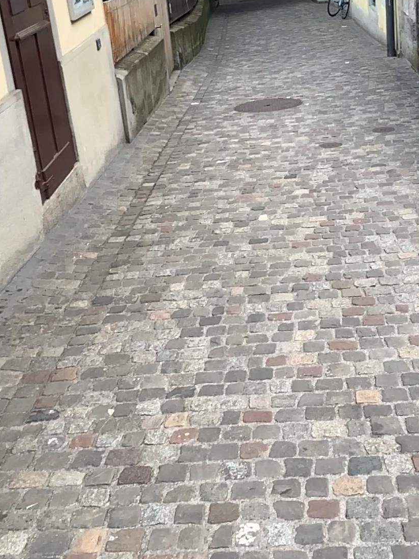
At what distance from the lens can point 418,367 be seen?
9.91ft

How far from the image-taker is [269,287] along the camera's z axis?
3875 mm

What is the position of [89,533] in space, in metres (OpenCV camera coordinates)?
(-0.33, 0.70, 2.39)

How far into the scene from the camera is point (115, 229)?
4.95 metres

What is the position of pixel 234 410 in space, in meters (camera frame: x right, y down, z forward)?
(0.09, 0.45, 2.90)

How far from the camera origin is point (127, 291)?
4.04 metres

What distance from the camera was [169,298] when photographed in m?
3.90

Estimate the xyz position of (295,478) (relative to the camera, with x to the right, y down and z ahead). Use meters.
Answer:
(0.26, 0.59, 2.50)

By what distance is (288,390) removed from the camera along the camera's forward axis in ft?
9.77

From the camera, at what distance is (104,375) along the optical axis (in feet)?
10.7

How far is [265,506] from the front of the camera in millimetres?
2400

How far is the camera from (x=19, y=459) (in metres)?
2.77
